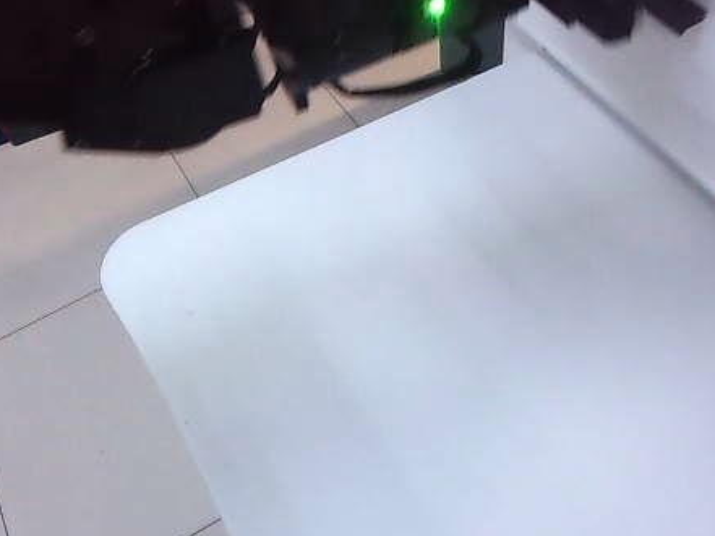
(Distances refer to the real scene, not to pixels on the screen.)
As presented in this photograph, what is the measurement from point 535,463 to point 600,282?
0.495ft

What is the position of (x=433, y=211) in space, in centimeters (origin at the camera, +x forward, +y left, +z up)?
(60.2, -6.2, 4.6)

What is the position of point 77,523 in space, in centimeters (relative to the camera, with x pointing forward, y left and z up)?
(127.9, 49.8, -45.4)

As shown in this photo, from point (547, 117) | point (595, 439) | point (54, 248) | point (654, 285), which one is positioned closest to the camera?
point (595, 439)

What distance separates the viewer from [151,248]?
61.1 centimetres

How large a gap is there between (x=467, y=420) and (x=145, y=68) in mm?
311

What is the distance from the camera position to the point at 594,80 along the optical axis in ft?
2.103

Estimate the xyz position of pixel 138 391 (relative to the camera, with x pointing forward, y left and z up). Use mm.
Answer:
(1426, 429, -242)

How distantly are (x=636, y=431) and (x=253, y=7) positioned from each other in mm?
354

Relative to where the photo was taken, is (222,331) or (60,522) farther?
(60,522)

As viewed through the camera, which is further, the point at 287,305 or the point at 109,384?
the point at 109,384

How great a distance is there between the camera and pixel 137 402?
1.411 metres

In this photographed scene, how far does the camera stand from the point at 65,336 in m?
1.523

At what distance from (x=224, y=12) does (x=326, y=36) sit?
0.041m

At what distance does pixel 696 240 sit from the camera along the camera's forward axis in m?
0.557

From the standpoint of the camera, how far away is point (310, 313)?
557 millimetres

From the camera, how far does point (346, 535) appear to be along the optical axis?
0.455m

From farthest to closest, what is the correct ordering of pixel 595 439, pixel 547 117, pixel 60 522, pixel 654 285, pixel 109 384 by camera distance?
pixel 109 384 → pixel 60 522 → pixel 547 117 → pixel 654 285 → pixel 595 439

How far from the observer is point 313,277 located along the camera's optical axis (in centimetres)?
57.6

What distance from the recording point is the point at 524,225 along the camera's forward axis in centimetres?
58.3

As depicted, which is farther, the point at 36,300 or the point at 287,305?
the point at 36,300

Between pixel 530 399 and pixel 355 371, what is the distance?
4.79 inches

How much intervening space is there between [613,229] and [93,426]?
1.130 m
